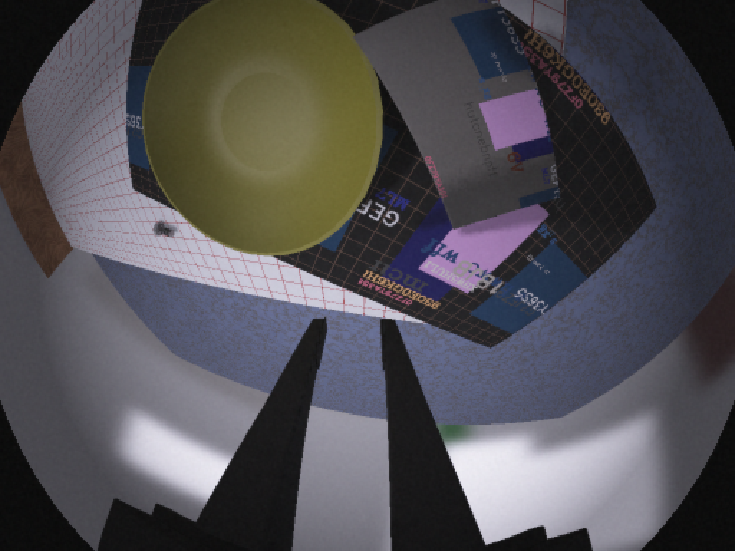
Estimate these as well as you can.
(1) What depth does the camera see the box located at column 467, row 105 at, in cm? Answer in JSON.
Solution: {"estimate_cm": 5.8}
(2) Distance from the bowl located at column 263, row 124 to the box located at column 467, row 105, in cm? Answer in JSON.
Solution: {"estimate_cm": 14.3}
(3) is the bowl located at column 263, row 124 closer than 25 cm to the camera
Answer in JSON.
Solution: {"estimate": true}
